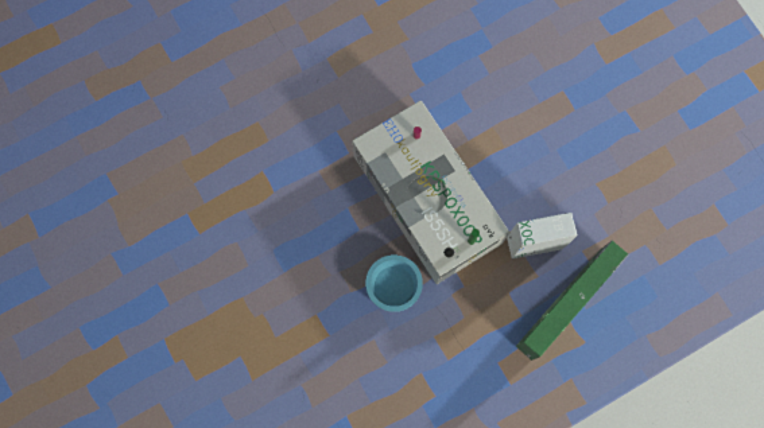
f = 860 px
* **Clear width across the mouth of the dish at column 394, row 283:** 44mm
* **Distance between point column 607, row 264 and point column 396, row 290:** 195mm
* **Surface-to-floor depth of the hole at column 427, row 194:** 4mm
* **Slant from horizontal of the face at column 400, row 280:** 0 degrees
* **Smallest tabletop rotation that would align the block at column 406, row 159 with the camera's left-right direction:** 58 degrees
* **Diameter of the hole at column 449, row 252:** 10mm
